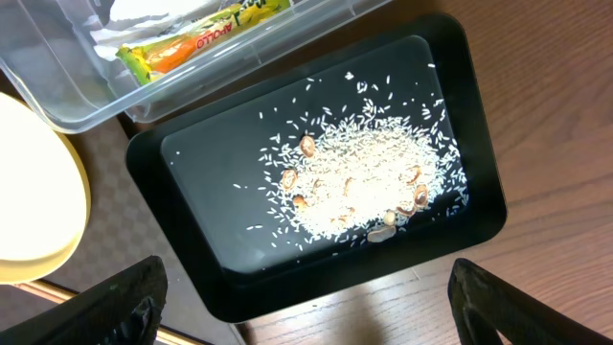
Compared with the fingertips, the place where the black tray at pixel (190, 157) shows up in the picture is higher.
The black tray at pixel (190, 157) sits 217 mm from the gripper's fingertips.
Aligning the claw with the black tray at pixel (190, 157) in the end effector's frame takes 104 mm to the left and 34 mm down.
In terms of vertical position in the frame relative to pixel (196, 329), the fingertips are further up.
